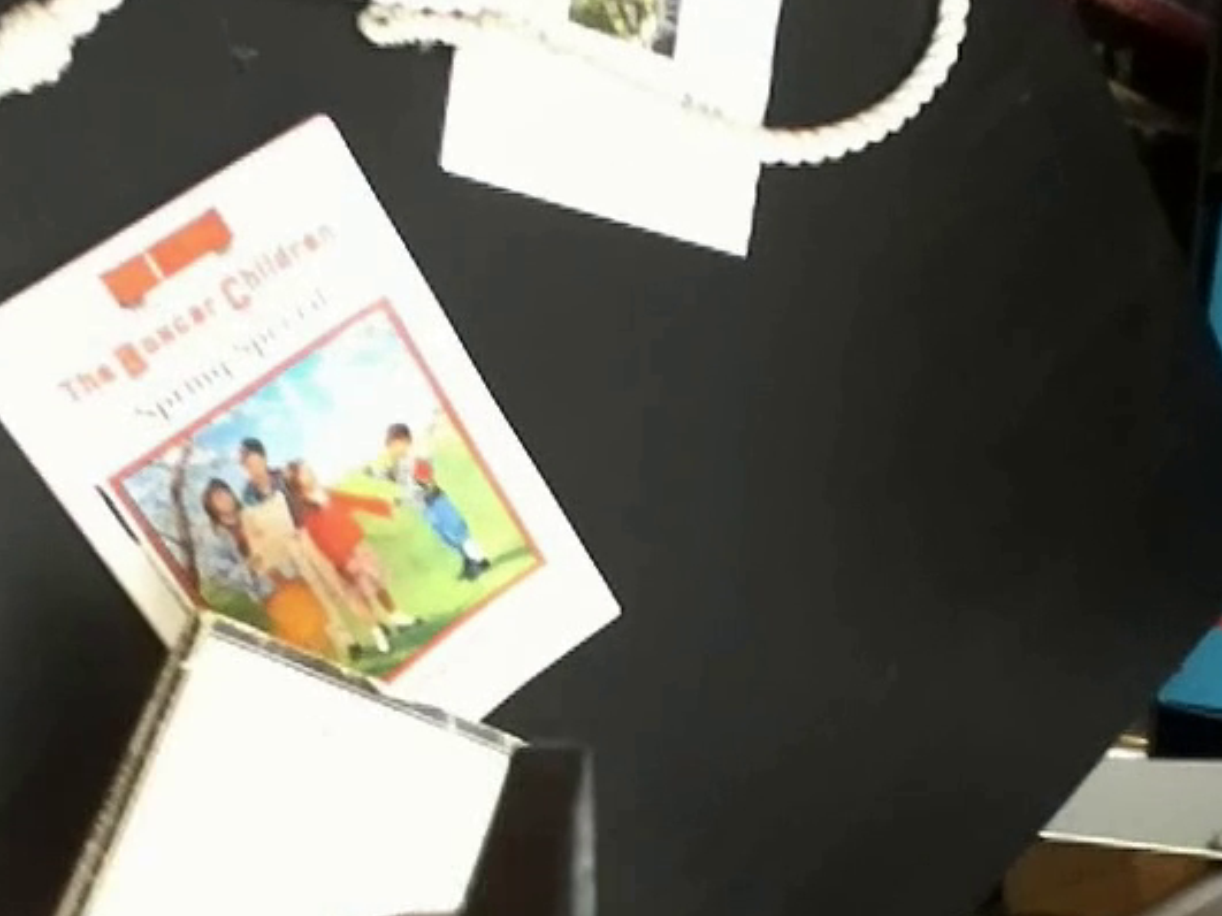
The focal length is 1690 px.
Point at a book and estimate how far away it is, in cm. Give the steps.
Position in the image: (222, 376)
Opposite edges: (118, 581), (475, 368)
Span in pixels = √((475 − 118)² + (581 − 368)²) = 416 px
Real span ≈ 13.7 cm
Depth = focal length × real span / span in pixels = 1690 × 13.7 / 416 = 55.7 cm
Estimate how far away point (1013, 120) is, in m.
0.72
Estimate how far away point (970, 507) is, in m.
0.73
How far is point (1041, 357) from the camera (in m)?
0.74
